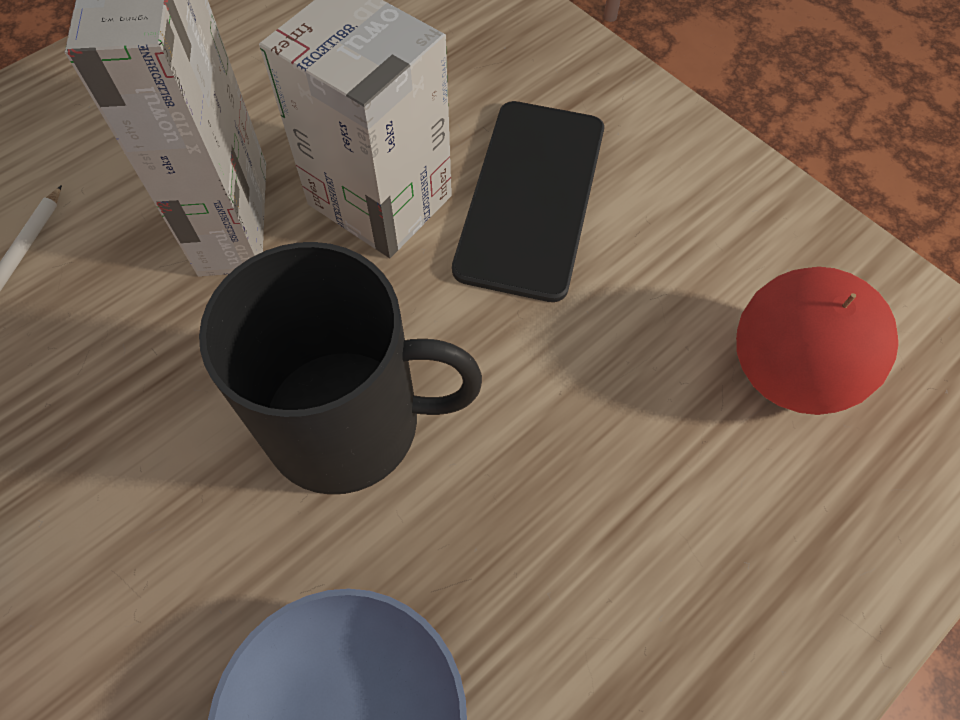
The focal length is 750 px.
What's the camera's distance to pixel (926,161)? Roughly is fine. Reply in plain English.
Looks like 1382 mm.
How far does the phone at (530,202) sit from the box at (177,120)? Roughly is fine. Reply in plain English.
They're about 224 mm apart.
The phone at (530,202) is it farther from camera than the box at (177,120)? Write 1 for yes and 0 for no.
1
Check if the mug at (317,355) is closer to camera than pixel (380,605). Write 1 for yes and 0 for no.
0
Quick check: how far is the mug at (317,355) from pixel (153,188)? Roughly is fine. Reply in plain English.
The distance is about 125 mm.
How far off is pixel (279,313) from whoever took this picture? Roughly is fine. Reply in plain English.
387 mm from the camera.
